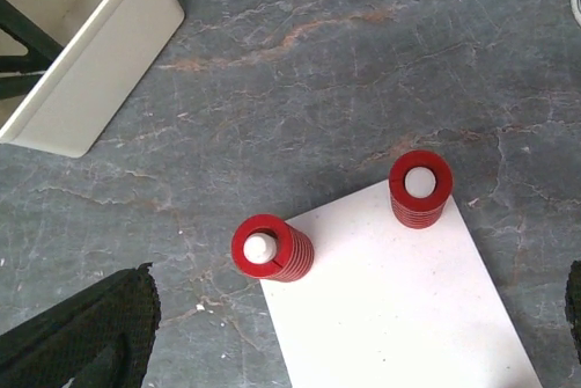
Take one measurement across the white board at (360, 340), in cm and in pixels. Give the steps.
Actual span ≈ 12.0 cm
Edges: (287, 371), (493, 286)
Apparent span = √((493 - 287)² + (371 - 286)²) = 223 px
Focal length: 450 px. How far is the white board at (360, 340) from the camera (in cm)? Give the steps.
Depth = focal length · actual span / apparent span = 450 · 12.0 / 223 = 24.2 cm
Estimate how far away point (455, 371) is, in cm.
23.1
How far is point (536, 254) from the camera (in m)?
0.26
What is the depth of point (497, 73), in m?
0.29
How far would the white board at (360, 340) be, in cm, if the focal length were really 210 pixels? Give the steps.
Depth = focal length · actual span / apparent span = 210 · 12.0 / 223 = 11.3 cm
